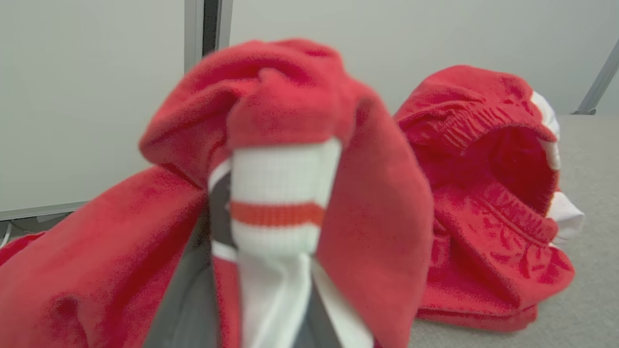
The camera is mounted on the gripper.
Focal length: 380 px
Calculate the distance from point <544, 168> to point <609, 293>. Use m. Return JSON.
=> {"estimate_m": 0.115}
Please report the distance between the lens and point <94, 178>. Use m. Return JSON.
=> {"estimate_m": 0.644}
From the camera, how far is point <609, 293>? Use m. Return JSON.
=> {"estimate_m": 0.277}
Using depth, how far is point <134, 69> from point <617, 257>? Use m. Return JSON.
=> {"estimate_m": 0.619}
Depth to point <475, 203>, please. Use m. Return JSON.
=> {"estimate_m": 0.249}
For this photo, is point <544, 168> or point <617, 257> closer to the camera? Return JSON.
=> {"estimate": "point <544, 168>"}
